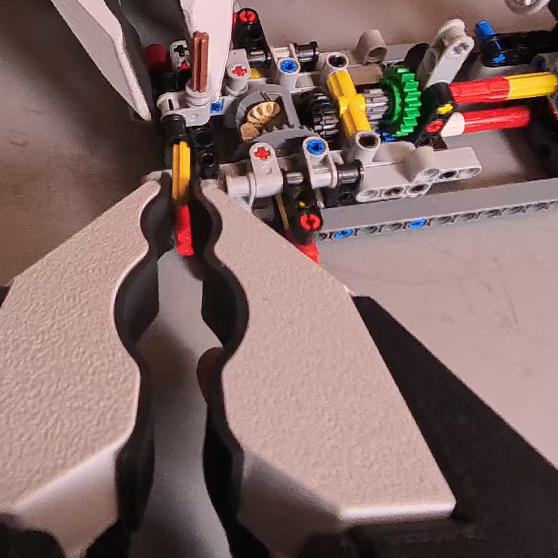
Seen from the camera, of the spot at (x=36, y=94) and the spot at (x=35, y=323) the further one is the spot at (x=36, y=94).
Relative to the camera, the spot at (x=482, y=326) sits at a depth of 18.6cm.
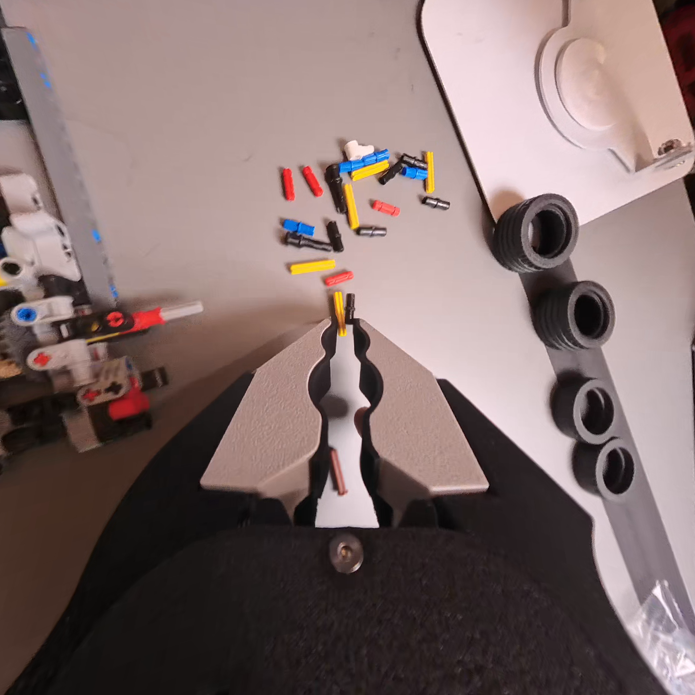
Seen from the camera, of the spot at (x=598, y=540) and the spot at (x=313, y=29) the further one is the spot at (x=598, y=540).
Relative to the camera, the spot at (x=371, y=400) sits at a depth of 10.6cm.
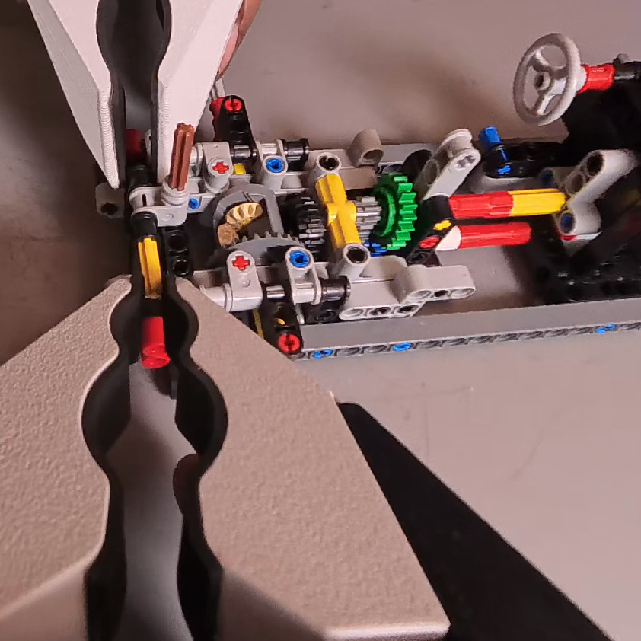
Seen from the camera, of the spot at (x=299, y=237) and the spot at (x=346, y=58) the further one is the spot at (x=346, y=58).
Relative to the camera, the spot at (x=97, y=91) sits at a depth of 14.7cm.
